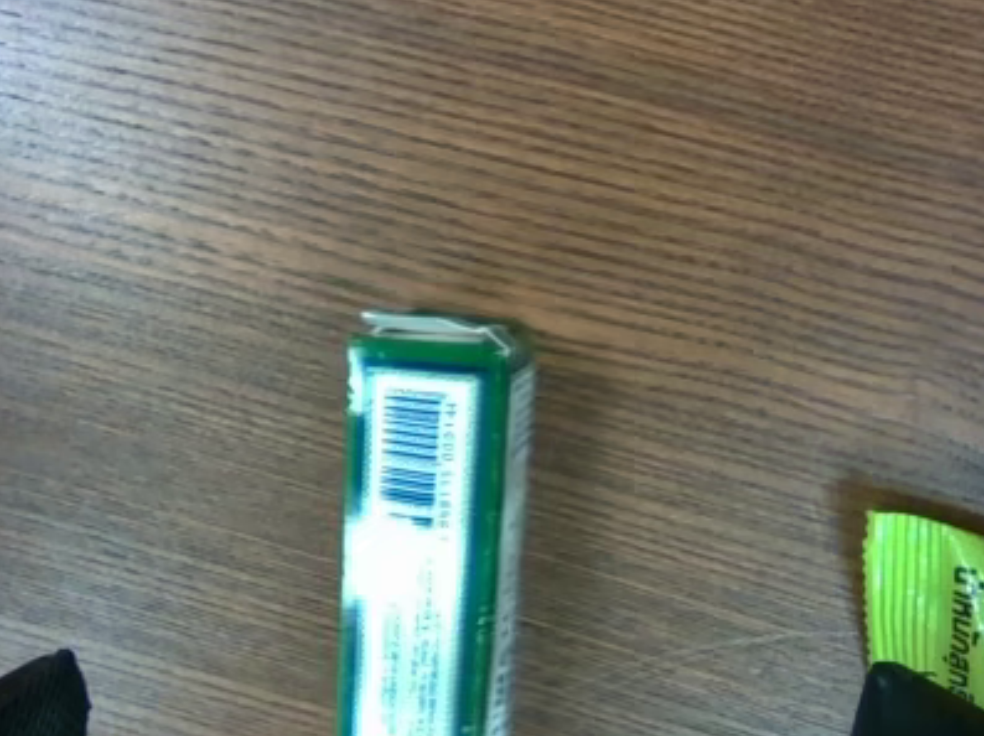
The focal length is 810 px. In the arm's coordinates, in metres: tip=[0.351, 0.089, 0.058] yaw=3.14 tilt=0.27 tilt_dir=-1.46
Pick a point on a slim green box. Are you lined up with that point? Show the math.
Slim green box: pixel (439, 368)
Spot straight below the gripper: (475, 585)
Offset right in the picture ≈ -0.005 m
Offset up in the picture ≈ 0.036 m
Picture right, in the arm's axes = (cos(yaw), sin(yaw)) = (cos(3.14), sin(3.14)) = (-1.000, 0.002)
Picture up, in the arm's axes = (-sin(yaw), cos(yaw)) = (-0.002, -1.000)
Move = offset right · picture right + offset up · picture up = -0.005 · (-1.000, 0.002) + 0.036 · (-0.002, -1.000) = (0.005, -0.036) m
Goal = tip + move = (0.351, 0.089) + (0.005, -0.036) = (0.356, 0.053) m
Distance to move = √(0.005² + (-0.036)²) = 0.036 m
Lined up (within 0.02 m)? 0.036 ≥ 0.02, so no
